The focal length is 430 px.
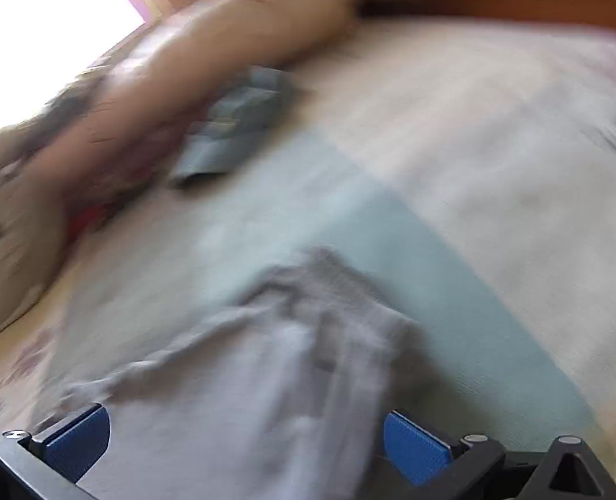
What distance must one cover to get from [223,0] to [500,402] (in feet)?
3.104

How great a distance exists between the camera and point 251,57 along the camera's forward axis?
792mm

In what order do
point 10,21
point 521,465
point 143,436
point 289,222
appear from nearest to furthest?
point 521,465 → point 143,436 → point 289,222 → point 10,21

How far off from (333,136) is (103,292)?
0.330m

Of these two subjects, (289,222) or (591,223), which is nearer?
(591,223)

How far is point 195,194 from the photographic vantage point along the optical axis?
556mm

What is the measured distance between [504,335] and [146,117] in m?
0.808

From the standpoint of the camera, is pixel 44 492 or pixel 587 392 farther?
pixel 587 392

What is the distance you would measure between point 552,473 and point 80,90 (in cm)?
100.4

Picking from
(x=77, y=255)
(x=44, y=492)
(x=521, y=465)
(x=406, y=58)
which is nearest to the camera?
(x=44, y=492)

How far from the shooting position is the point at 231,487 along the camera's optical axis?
0.187 metres

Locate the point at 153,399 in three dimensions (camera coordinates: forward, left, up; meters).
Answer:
(0.270, 0.106, -0.102)

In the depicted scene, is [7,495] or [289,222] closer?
[7,495]

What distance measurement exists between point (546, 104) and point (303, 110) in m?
0.361

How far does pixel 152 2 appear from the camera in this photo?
204.4 cm

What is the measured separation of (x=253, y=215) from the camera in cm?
41.3

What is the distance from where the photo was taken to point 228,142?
1.847ft

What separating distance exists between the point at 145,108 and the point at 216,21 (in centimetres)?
23.6

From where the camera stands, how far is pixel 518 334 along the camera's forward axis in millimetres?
173

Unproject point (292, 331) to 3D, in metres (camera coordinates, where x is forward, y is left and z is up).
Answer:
(0.233, 0.009, -0.045)

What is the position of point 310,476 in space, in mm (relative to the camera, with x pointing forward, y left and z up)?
(161, -3, -93)

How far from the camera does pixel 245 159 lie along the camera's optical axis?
21.58 inches

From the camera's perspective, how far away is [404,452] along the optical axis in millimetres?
113
